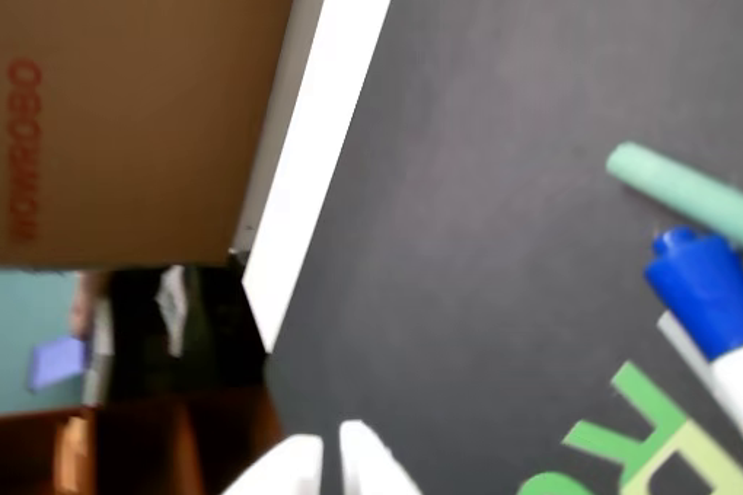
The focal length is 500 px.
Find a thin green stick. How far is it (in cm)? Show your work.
Position in the image: (700, 200)
Endpoints: (690, 218), (711, 177)
Size in pixels = √((711 - 690)² + (218 - 177)²) = 46 px
Real size ≈ 1.0 cm
Depth = focal length · real size / size in pixels = 500 · 1.0 / 46 = 10.9 cm
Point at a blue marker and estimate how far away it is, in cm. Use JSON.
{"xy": [723, 326], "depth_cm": 10.3}
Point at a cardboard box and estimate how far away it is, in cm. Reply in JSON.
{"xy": [140, 41], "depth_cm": 40.7}
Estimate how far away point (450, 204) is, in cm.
20.0
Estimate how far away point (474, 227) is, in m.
0.188
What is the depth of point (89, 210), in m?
0.468
